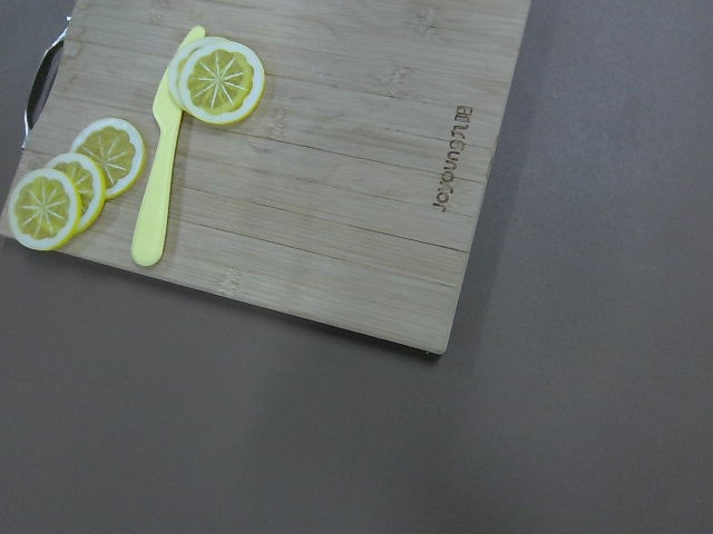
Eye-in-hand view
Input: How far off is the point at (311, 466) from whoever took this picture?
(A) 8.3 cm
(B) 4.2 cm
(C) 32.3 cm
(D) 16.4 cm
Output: (C) 32.3 cm
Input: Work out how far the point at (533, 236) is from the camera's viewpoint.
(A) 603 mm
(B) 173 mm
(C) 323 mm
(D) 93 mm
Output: (C) 323 mm
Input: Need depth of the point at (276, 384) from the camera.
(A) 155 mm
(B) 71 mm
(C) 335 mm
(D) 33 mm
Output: (C) 335 mm
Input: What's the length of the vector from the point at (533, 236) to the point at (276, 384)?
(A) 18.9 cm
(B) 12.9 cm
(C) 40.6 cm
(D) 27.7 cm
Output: (A) 18.9 cm
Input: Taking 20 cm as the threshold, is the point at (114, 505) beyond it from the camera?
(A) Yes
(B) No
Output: (A) Yes
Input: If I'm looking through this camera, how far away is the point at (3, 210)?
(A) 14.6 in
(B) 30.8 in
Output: (A) 14.6 in
